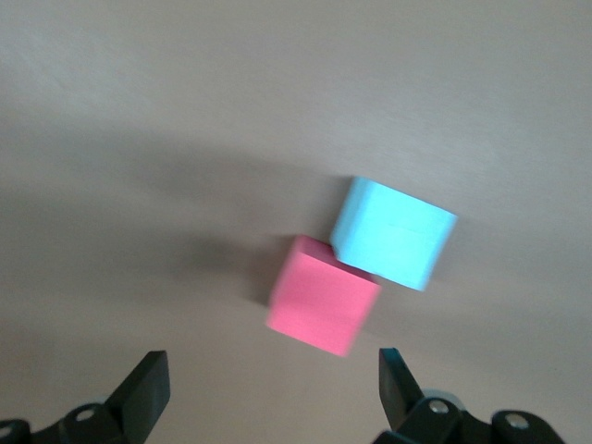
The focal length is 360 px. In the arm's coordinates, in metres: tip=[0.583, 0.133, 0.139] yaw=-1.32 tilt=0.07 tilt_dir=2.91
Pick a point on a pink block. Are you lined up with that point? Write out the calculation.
Pink block: at (324, 298)
Going straight down, the gripper lands at: (285, 289)
Error right in the picture ≈ 0.027 m
Error up in the picture ≈ -0.007 m
Picture right, in the arm's axes = (cos(yaw), sin(yaw)) = (cos(-1.32), sin(-1.32)) = (0.248, -0.969)
Picture up, in the arm's axes = (-sin(yaw), cos(yaw)) = (0.969, 0.248)
Move = error right × picture right + error up × picture up = 0.027 × (0.248, -0.969) + (-0.007) × (0.969, 0.248) = (0.000, -0.028) m
Target = tip + move = (0.583, 0.133) + (0.000, -0.028) = (0.583, 0.105) m
Length of the move = √(0.000² + (-0.028)²) = 0.028 m
Lined up (within 0.02 m)? 0.028 ≥ 0.02, so no
